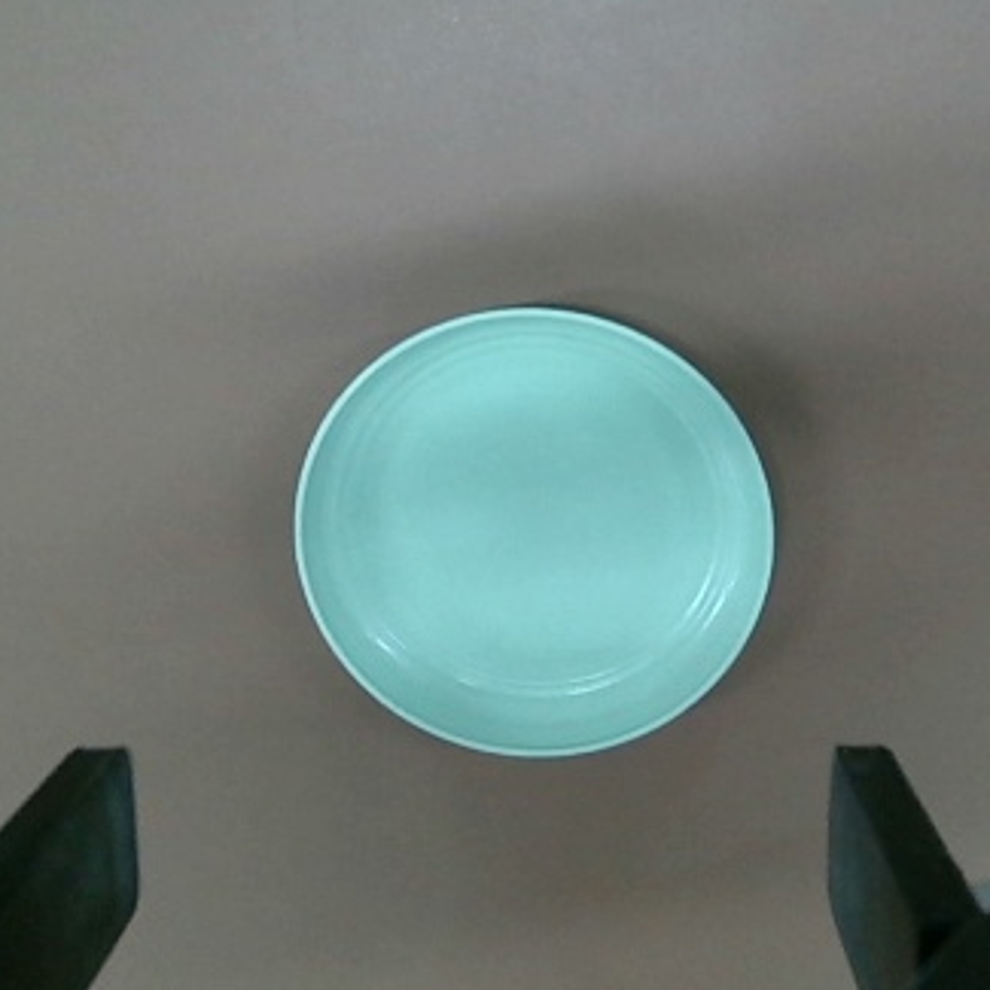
How far off is the green plate located at [531, 528] from the hand's fingertips (centimetres)? Just the number. 33.9
